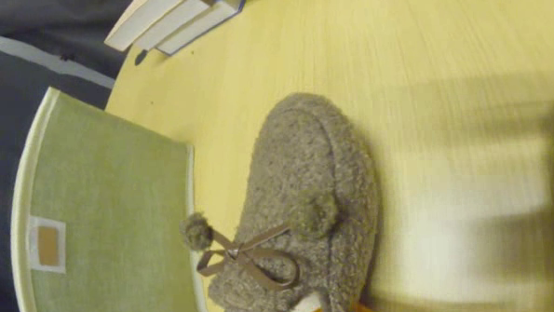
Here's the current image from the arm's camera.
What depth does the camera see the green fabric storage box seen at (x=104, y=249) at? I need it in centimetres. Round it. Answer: 20
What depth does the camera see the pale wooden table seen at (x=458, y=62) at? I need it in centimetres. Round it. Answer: 19
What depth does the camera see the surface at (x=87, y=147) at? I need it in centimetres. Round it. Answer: 23
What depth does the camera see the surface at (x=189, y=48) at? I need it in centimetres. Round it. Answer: 46
